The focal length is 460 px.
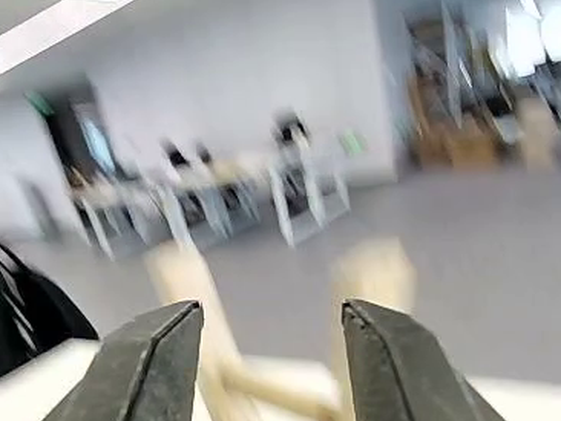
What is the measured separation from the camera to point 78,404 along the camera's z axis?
0.060 m

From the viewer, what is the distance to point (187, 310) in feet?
0.296

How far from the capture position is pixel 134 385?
6.3 centimetres

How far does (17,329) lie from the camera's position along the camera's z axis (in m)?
0.972

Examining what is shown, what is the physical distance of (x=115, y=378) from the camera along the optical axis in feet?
0.212

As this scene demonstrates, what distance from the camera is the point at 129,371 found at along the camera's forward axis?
6.6 cm

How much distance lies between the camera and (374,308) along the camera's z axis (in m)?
0.085

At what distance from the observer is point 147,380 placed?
6.5 centimetres
